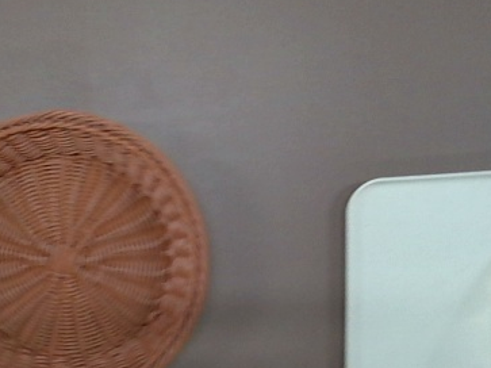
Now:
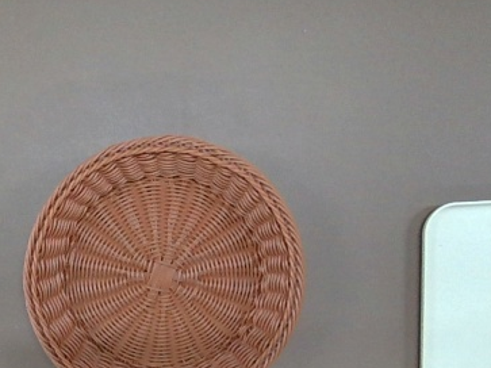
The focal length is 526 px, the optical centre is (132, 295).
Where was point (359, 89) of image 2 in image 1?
[274, 55]
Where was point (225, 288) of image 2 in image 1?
[132, 273]
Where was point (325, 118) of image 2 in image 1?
[238, 88]
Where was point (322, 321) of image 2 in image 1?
[240, 307]
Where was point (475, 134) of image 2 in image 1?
[404, 103]
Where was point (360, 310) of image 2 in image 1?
[280, 295]
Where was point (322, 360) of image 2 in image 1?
[241, 348]
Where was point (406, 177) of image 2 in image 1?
[328, 152]
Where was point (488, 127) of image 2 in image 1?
[419, 95]
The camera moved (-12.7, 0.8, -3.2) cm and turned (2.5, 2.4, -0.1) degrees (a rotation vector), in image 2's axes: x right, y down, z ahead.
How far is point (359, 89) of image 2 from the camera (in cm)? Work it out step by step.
Match in image 1: (274, 55)
Lens distortion: small
Without the rotation = (274, 55) rotated by (-2.5, -2.4, 0.1) degrees = (249, 85)
Disparity in x = 249 - 359 = -110 px
Pixels from centre = 249 - 132 = 117 px
Depth = (focal length · move right - pixels from centre · move ahead) / disparity = (526 · (-12.7) - 117 · (-3.2)) / (-110) = (-6680.2 - (-374.4)) / (-110) = -6305.8 / (-110) = 57.3 cm
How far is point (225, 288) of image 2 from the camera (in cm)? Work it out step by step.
Match in image 1: (132, 273)
Lens distortion: small
Without the rotation = (132, 273) rotated by (-2.5, -2.4, 0.1) degrees = (110, 296)
Disparity in x = 110 - 225 = -115 px
Pixels from centre = 110 - 132 = -22 px
Depth = (focal length · move right - pixels from centre · move ahead) / disparity = (526 · (-12.7) - (-22) · (-3.2)) / (-115) = (-6680.2 - 70.4) / (-115) = -6750.6 / (-115) = 58.7 cm
